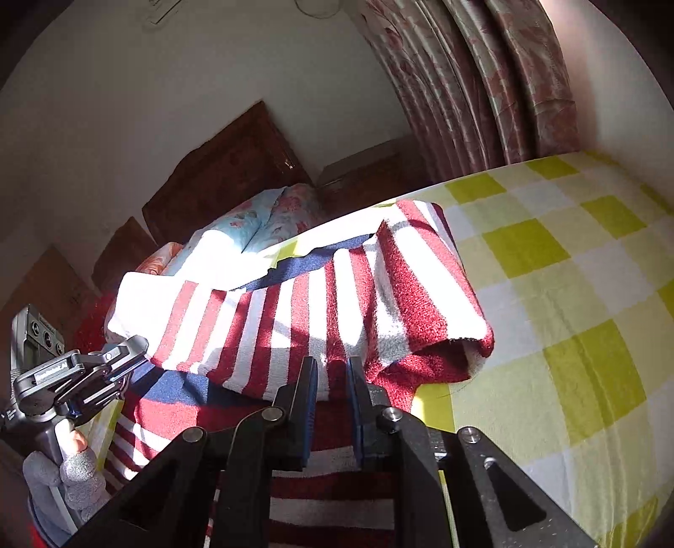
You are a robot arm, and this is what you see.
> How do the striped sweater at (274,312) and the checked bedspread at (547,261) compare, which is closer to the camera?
the checked bedspread
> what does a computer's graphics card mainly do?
renders images for the display
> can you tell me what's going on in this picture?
a black gripper is reaching toward a partly folded red and white striped cloth on a checked cover, with a bed headboard, pillows and a curtain in the background.
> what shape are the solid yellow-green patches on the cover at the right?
roughly square
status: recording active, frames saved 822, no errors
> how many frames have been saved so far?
822 frames have been saved so far.
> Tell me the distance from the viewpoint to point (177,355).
0.206 metres
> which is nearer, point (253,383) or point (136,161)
point (253,383)
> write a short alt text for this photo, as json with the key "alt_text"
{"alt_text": "black gripper jaws in front of a folded red and white striped cloth in a bedroom"}
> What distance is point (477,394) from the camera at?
0.110 metres
